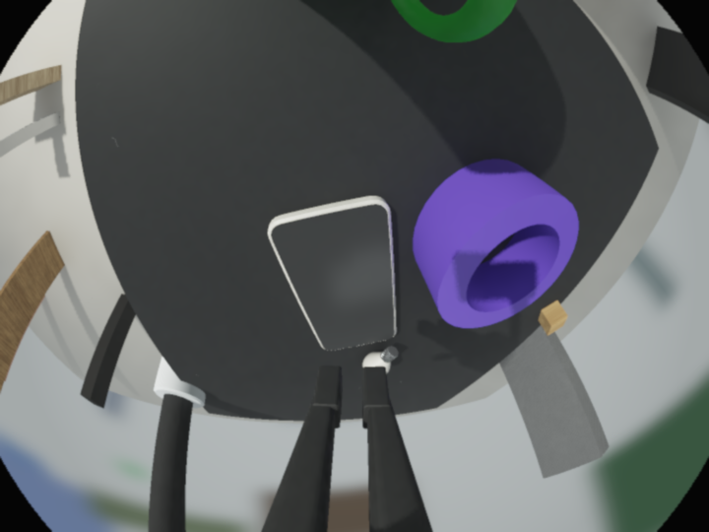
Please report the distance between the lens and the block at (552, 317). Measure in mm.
It's about 267 mm away.
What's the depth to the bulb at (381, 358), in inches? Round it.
I'd say 10 in.
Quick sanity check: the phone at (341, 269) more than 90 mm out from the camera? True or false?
True.
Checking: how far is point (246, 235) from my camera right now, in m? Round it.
0.15 m, roughly.
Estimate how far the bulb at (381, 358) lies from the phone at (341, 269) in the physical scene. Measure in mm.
approx 128 mm
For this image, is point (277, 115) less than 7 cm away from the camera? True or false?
False.
